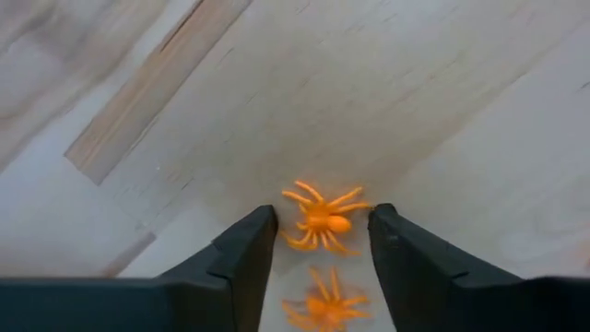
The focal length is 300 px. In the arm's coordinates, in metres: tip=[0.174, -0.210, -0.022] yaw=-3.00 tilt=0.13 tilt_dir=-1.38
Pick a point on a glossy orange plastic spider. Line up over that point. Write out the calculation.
Glossy orange plastic spider: at (321, 219)
Where the gripper would land: (324, 220)
Offset right in the image ≈ -0.001 m
Offset up in the image ≈ 0.005 m
Image right, in the arm's axes = (cos(yaw), sin(yaw)) = (cos(-3.00), sin(-3.00)) = (-0.990, -0.141)
Image up, in the arm's axes = (-sin(yaw), cos(yaw)) = (0.141, -0.990)
Move = offset right · image right + offset up · image up = -0.001 · (-0.990, -0.141) + 0.005 · (0.141, -0.990) = (0.002, -0.005) m
Target = tip + move = (0.174, -0.210) + (0.002, -0.005) = (0.176, -0.215) m
Length of the move = √(0.002² + (-0.005)²) = 0.005 m
Lined up already (within 0.02 m)? 0.005 < 0.02, so yes
